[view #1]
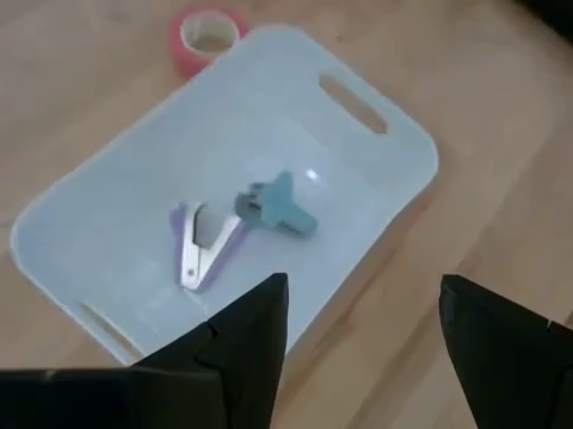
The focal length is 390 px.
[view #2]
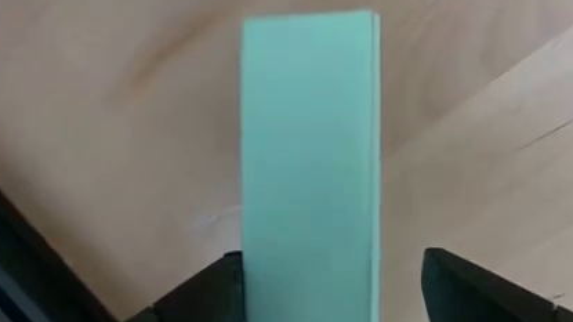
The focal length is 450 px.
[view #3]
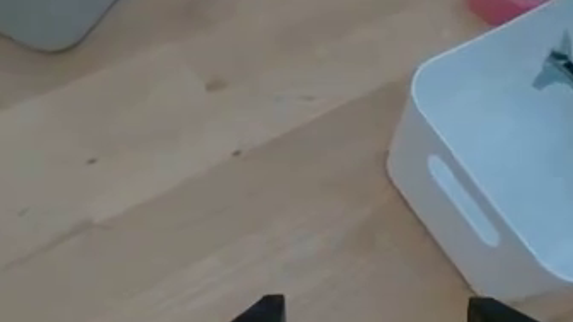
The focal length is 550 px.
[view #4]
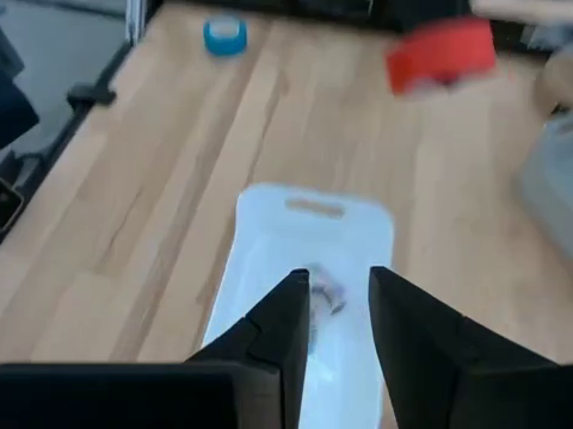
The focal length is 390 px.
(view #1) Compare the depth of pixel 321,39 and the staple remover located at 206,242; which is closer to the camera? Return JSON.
{"answer": "staple remover located at 206,242"}
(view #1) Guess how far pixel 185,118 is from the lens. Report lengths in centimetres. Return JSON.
{"answer_cm": 22.8}
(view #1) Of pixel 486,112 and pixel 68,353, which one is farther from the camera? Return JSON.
{"answer": "pixel 486,112"}
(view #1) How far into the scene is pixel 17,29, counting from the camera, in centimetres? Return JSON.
{"answer_cm": 31.2}
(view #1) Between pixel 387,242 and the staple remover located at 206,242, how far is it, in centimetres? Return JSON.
{"answer_cm": 13.1}
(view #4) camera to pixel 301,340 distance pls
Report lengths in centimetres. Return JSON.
{"answer_cm": 7.8}
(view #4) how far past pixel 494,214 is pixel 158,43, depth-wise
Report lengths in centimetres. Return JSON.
{"answer_cm": 15.7}
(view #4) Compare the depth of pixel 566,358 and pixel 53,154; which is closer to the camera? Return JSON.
{"answer": "pixel 566,358"}
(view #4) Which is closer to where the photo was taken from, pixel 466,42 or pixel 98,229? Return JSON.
{"answer": "pixel 466,42"}
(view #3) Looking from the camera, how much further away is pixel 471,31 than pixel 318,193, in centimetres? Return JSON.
{"answer_cm": 7.7}
